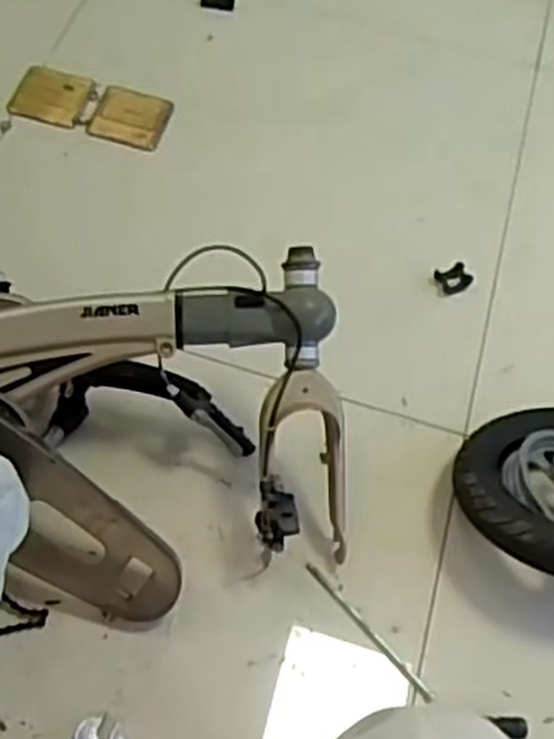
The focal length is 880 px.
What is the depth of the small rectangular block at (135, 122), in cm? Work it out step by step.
Opposite edges: (95, 109), (165, 129)
True span: about 12.1 cm
Span in pixels = sqrt((165 - 95)^2 + (129 - 109)^2) = 73 px
Depth = focal length * true span / span in pixels = 880 * 12.1 / 73 = 145.9 cm
